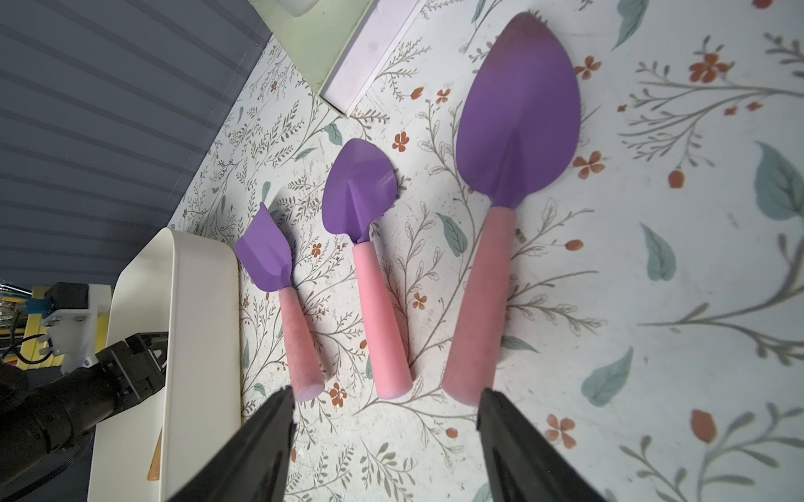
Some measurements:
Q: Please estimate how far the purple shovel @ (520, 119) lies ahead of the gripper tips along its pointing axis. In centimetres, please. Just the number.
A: 13.1
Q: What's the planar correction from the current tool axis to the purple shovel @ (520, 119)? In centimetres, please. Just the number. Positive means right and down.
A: (+8.2, -7.5)
